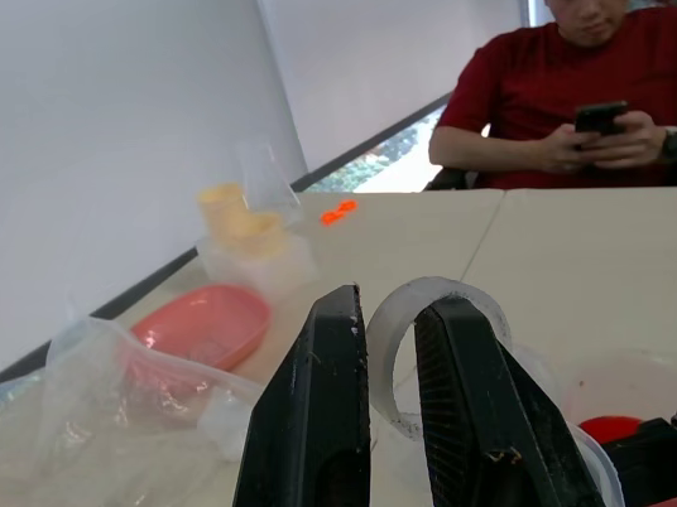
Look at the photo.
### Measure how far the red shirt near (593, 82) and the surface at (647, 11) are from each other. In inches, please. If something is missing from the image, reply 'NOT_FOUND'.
That's roughly 7.5in.

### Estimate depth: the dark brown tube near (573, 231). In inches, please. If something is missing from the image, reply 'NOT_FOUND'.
NOT_FOUND

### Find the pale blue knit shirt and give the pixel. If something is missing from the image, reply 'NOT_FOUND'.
NOT_FOUND

